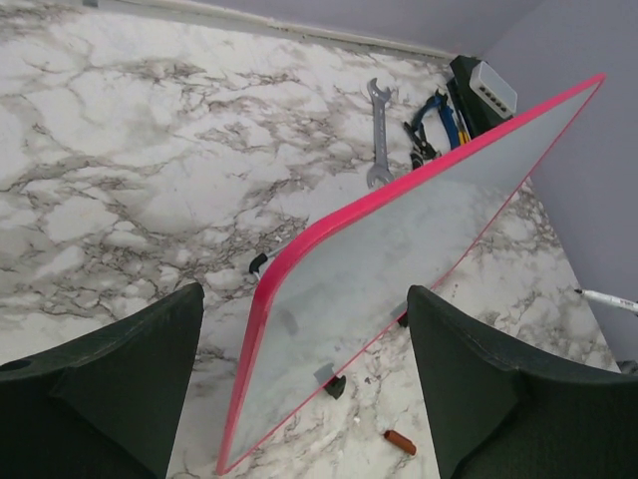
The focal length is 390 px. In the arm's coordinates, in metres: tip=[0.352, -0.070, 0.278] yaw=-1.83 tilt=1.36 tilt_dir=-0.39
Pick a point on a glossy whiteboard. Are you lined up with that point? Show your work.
Glossy whiteboard: pixel (333, 289)
Where the gripper would land, going straight down: (304, 293)
Error right in the picture ≈ 0.027 m
Error up in the picture ≈ 0.013 m
Picture right, in the arm's axes = (cos(yaw), sin(yaw)) = (cos(-1.83), sin(-1.83)) = (-0.256, -0.967)
Picture up, in the arm's axes = (-sin(yaw), cos(yaw)) = (0.967, -0.256)
Move = error right × picture right + error up × picture up = 0.027 × (-0.256, -0.967) + 0.013 × (0.967, -0.256) = (0.006, -0.029) m
Target = tip + move = (0.352, -0.070) + (0.006, -0.029) = (0.358, -0.099) m
Distance to move = √(0.006² + (-0.029)²) = 0.030 m
Lined up (within 0.02 m)? 0.030 ≥ 0.02, so no
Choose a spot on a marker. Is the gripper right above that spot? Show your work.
Marker: pixel (614, 301)
Where the gripper would land, going straight down: (304, 293)
Error right in the picture ≈ 0.353 m
Error up in the picture ≈ 0.063 m (measured in the arm's xy plane; from this camera angle, the point appears below the landing spot)
Picture right, in the arm's axes = (cos(yaw), sin(yaw)) = (cos(-1.83), sin(-1.83)) = (-0.256, -0.967)
Picture up, in the arm's axes = (-sin(yaw), cos(yaw)) = (0.967, -0.256)
Move = error right × picture right + error up × picture up = 0.353 × (-0.256, -0.967) + 0.063 × (0.967, -0.256) = (-0.029, -0.357) m
Target = tip + move = (0.352, -0.070) + (-0.029, -0.357) = (0.323, -0.427) m
Distance to move = √((-0.029)² + (-0.357)²) = 0.358 m
Lined up (within 0.02 m)? 0.358 ≥ 0.02, so no
